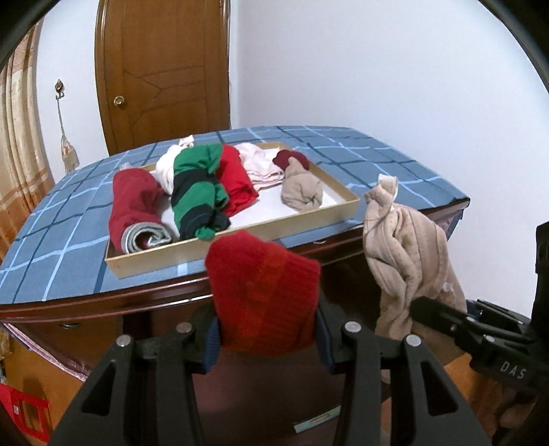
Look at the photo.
Operator: Give the depth of the surface at (193,345) relative to the camera.
Robot: Approximately 0.070 meters
Operator: Has the surface at (139,304) got more than 0.4 meters of space between it and the camera? Yes or no?
Robot: No
Operator: Can you estimate how far the surface at (302,389) is from the surface at (139,304)?
Robot: Approximately 0.239 meters
Operator: what is distance of the surface at (100,330) to the camera
Robot: Approximately 0.255 meters
Operator: Out of the surface at (296,109) and the surface at (302,389), which is closer in?
Robot: The surface at (302,389)
Operator: Please tell me the depth of the surface at (322,385) as seen from the camera.
Robot: Approximately 0.231 meters
Operator: please estimate depth for the surface at (359,182)
Robot: Approximately 0.349 meters
Operator: Could you work out the distance between the surface at (100,330) and the surface at (296,109)?
Robot: Approximately 1.170 meters
